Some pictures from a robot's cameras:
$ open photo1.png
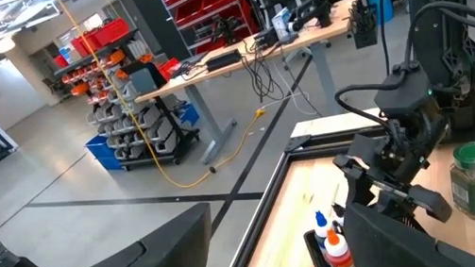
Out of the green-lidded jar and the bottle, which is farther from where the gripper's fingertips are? The green-lidded jar.
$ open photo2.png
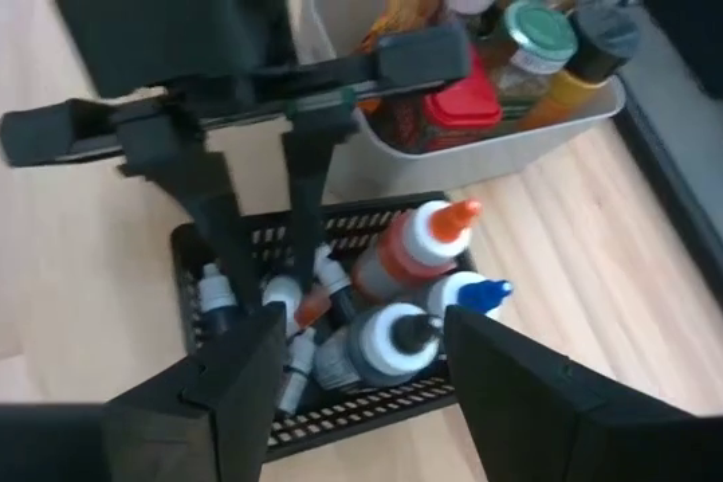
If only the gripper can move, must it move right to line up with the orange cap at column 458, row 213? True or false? True.
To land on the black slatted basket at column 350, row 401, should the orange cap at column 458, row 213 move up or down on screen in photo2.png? Down.
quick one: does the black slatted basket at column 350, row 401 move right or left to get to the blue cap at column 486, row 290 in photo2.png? Right.
